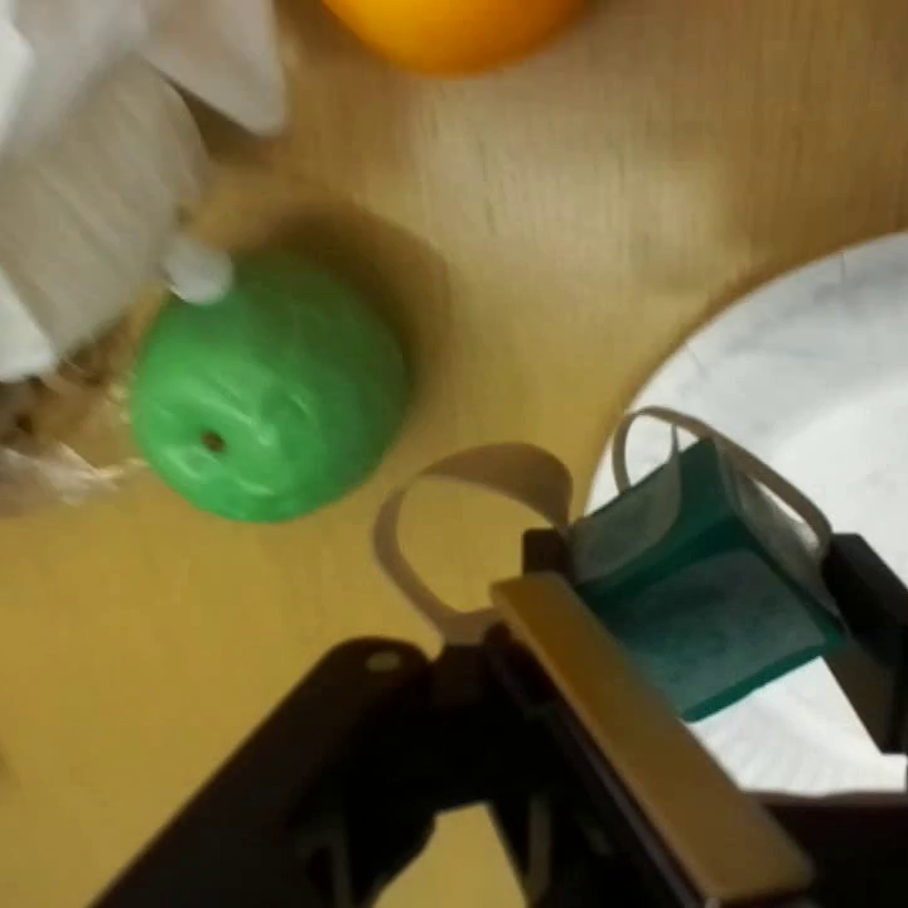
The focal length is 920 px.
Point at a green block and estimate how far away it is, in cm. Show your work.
Position in the image: (700, 588)
Edge pixels: (639, 483), (772, 679)
Size in the image = sqrt((772 - 639)^2 + (679 - 483)^2) = 237 px
Physical size: about 3.8 cm
Distance from the camera = focal length * physical size / size in the image = 920 * 3.8 / 237 = 14.8 cm
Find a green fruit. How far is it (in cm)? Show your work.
Position in the image: (274, 386)
Edge pixels: (146, 460), (384, 324)
Size in the image = sqrt((384 - 146)^2 + (460 - 324)^2) = 274 px
Physical size: about 8.2 cm
Distance from the camera = focal length * physical size / size in the image = 920 * 8.2 / 274 = 27.5 cm
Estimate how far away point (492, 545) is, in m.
0.337
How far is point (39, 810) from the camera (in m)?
0.538
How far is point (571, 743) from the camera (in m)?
0.095
